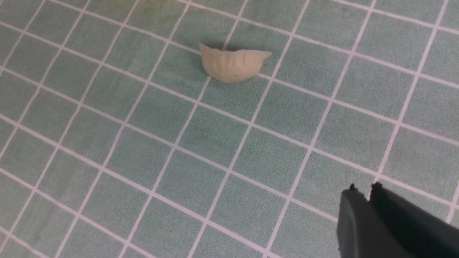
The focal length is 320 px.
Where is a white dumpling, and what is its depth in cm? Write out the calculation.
Position in the image: (231, 66)
Edge pixels: (202, 61), (261, 69)
Size in pixels = sqrt((261 - 202)^2 + (69 - 61)^2) = 60 px
True size: about 4.5 cm
Depth = focal length * true size / size in pixels = 320 * 4.5 / 60 = 24.0 cm
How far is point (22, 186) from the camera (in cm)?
27.3
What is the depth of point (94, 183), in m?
0.260
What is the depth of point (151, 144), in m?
0.257
